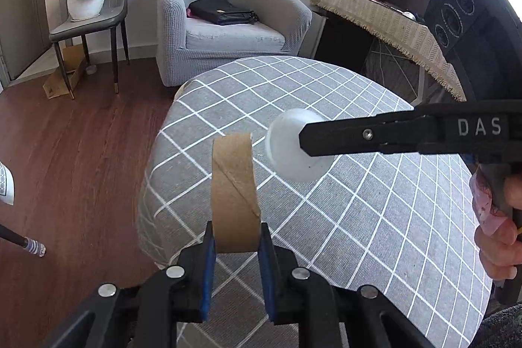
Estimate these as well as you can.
### Of the black bag at 214,8 and the grey checked cloth at 391,222, which has the smaller depth?
The grey checked cloth, I think.

### What's the brown cardboard tube at 235,209's width, in inches?
Just about 0.9 inches.

### how big is the brown cardboard tube at 235,209 lengthwise
Measure in inches.
It's 2.4 inches long.

### Tell me the distance between the camera and the grey armchair at 192,47. Measure in inches.
Somewhere near 34.0 inches.

### As seen in the photo, which lies farther from the camera: the potted plant at 86,1 or the brown cardboard tube at 235,209?
Farther: the potted plant

### how far apart the grey checked cloth at 391,222 and the potted plant at 86,1
Measure in inches.
It comes to 55.3 inches.

